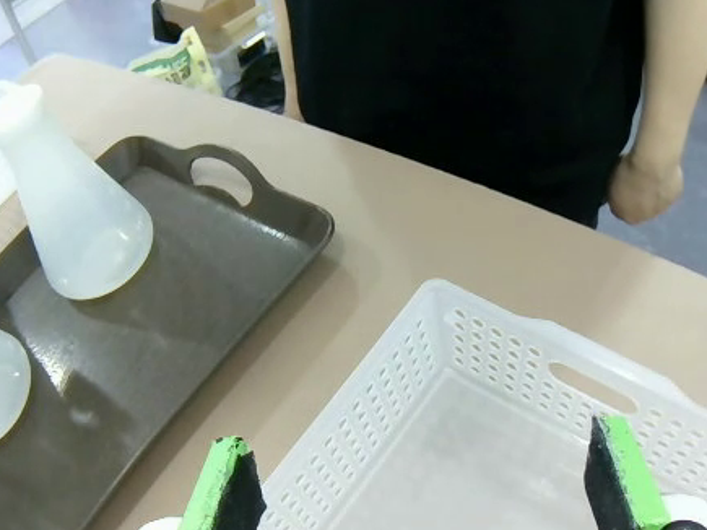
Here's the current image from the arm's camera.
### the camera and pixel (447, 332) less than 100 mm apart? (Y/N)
N

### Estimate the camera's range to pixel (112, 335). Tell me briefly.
Estimated at 437 mm.

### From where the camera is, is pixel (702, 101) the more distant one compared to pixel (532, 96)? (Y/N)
Y

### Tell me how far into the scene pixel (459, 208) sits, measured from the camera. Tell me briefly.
The camera is 462 mm from pixel (459, 208).

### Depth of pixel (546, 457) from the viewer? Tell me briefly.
324 mm.

